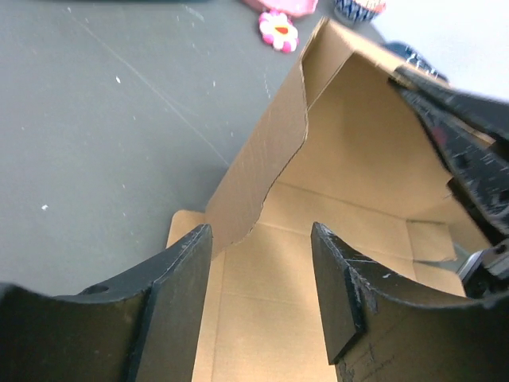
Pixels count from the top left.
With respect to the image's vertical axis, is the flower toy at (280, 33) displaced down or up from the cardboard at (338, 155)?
up
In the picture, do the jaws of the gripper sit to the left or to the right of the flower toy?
left
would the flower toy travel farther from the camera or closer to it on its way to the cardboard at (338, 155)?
closer
